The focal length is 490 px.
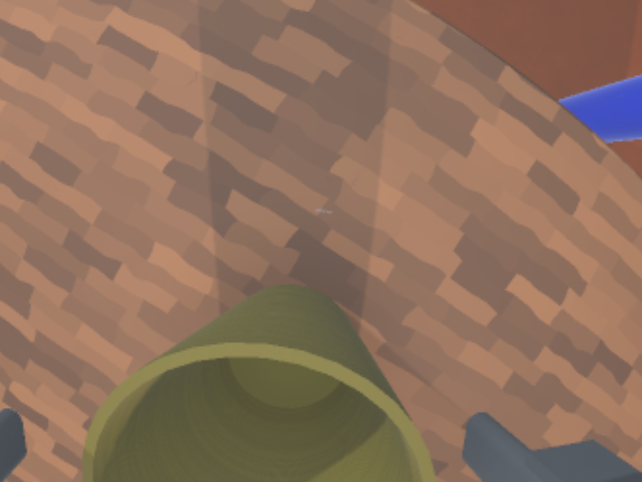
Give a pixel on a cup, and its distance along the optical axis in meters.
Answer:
[262,465], 0.169 meters

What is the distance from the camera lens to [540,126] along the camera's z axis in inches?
7.83

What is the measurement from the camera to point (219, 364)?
0.643 ft

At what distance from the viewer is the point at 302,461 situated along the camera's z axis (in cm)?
17.2

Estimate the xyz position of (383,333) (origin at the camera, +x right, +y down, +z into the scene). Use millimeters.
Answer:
(28, 40, 210)

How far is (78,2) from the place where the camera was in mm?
192

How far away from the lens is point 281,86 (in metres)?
0.20

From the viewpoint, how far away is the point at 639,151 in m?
0.92

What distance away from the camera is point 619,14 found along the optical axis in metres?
0.88

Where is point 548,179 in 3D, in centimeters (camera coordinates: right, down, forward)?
(10.2, -2.8, 20.2)

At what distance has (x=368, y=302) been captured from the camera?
20.9 cm
